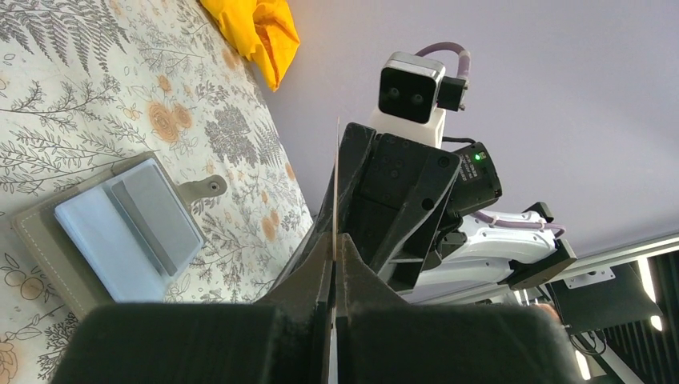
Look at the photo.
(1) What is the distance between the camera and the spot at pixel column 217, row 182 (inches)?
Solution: 13.1 inches
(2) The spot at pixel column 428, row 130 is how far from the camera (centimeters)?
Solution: 26.0 centimeters
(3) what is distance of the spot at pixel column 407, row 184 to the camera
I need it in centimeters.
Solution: 24.0 centimeters
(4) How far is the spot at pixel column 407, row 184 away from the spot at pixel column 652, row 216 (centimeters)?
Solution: 80.0 centimeters
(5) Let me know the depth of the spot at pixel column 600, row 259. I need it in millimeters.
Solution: 755 millimeters
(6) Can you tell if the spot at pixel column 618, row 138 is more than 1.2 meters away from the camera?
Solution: No
